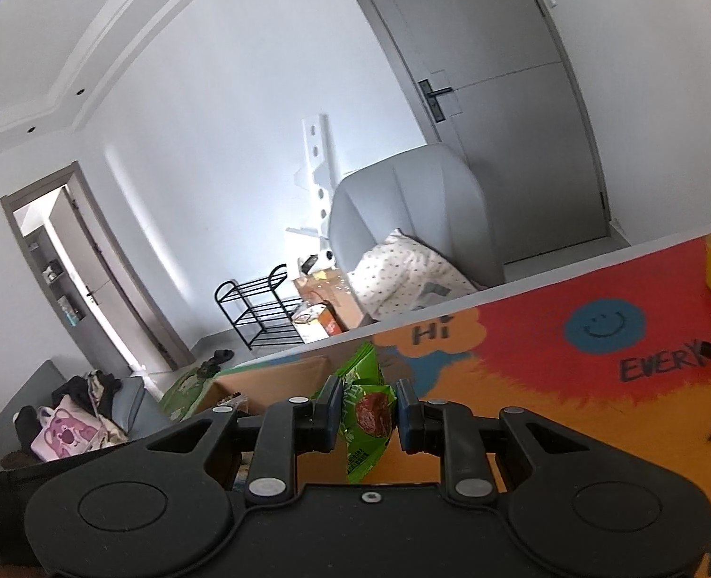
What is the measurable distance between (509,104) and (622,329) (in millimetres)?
1593

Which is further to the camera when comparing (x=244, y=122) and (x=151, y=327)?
(x=151, y=327)

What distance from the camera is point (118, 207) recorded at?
7.871ft

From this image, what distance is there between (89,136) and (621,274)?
336.1 centimetres

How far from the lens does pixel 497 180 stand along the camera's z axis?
1.676 m

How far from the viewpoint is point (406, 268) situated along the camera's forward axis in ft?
3.095

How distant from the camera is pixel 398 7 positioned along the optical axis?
1.338 metres

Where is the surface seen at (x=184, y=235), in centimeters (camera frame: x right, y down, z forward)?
(-126.6, -40.4, 237.7)

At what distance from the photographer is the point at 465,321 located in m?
0.435

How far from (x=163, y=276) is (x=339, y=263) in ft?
7.269

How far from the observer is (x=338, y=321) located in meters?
1.940

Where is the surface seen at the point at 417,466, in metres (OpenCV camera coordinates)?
(0.053, 0.156, 0.280)

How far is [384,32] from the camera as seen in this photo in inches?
56.14

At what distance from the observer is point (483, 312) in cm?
43.2

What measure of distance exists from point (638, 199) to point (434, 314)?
1.334 m

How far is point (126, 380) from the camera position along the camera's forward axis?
149.8 centimetres

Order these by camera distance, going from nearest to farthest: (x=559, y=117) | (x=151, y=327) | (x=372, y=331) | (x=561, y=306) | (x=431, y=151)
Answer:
(x=561, y=306) < (x=372, y=331) < (x=431, y=151) < (x=559, y=117) < (x=151, y=327)

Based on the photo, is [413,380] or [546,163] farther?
[546,163]

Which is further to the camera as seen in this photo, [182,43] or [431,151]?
[182,43]

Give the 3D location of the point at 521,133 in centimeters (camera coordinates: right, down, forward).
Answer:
(82.5, -79.3, 151.4)

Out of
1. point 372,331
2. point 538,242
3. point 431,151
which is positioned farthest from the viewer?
point 538,242

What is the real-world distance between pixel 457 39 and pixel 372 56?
0.440 meters

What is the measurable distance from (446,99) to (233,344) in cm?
225.9
